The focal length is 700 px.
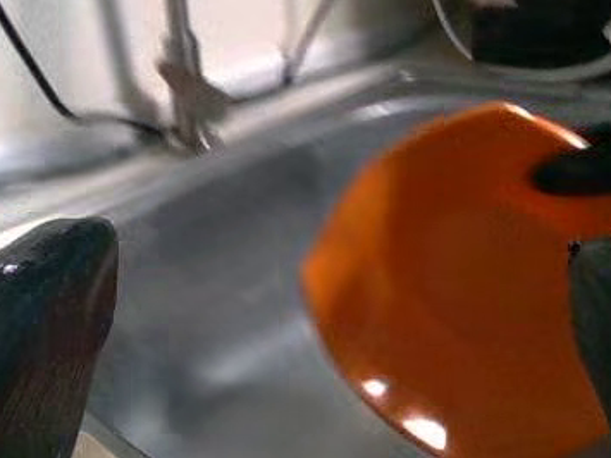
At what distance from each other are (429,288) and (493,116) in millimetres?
109

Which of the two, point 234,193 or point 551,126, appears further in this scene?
point 234,193

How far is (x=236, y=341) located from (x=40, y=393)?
0.49 metres

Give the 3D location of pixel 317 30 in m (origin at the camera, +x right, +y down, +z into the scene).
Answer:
(0.013, -0.202, 0.706)

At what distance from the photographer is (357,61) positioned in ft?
2.42

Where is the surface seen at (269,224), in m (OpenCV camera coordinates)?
(-0.029, -0.003, 0.564)

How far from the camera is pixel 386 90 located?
65.2 cm

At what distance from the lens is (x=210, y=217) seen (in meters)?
0.52

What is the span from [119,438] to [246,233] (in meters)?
0.29

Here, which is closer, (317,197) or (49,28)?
(49,28)

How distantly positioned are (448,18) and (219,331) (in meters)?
0.40

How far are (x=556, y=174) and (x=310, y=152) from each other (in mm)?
263

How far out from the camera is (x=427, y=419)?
0.41 meters

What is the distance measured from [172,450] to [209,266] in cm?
13.1

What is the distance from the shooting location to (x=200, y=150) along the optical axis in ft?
1.78

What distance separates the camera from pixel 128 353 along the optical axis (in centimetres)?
47.9

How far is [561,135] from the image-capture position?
1.123 feet

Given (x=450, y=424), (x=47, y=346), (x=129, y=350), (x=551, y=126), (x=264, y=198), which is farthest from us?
(x=264, y=198)

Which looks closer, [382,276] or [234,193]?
[382,276]

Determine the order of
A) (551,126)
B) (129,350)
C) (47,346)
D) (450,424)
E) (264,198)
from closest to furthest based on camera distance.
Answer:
(47,346), (551,126), (450,424), (129,350), (264,198)

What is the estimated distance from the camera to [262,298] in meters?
0.57

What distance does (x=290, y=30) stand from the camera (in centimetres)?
67.8

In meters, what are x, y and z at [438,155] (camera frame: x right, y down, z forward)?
(0.074, -0.040, 0.391)
